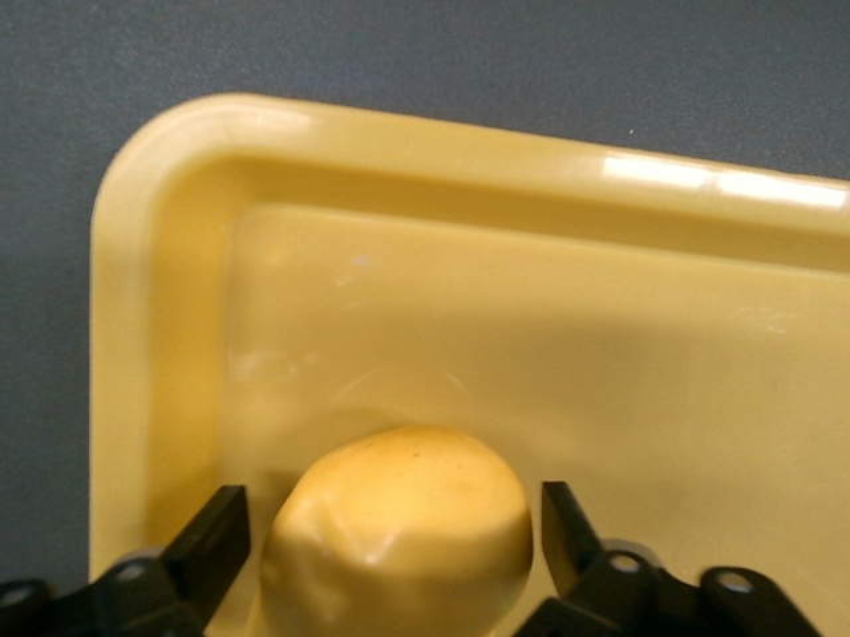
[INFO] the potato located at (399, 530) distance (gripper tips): 0.041 m
